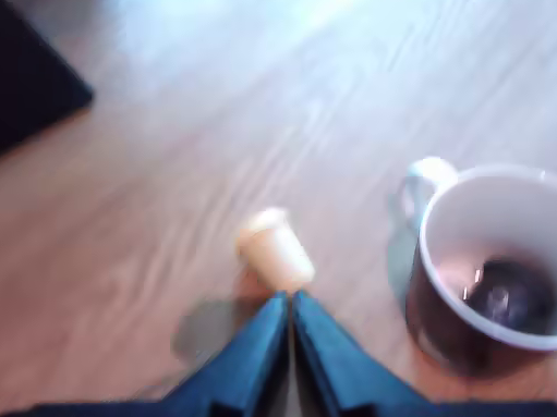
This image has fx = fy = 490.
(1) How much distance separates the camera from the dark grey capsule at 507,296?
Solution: 24.2 centimetres
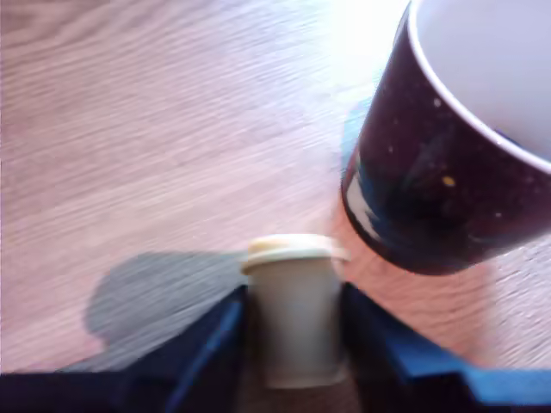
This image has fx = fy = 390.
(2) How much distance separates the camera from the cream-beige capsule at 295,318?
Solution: 10.8 centimetres
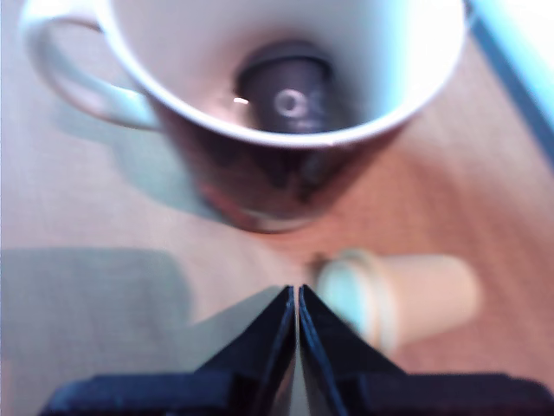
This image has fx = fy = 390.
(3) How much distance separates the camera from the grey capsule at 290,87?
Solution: 13.0 centimetres
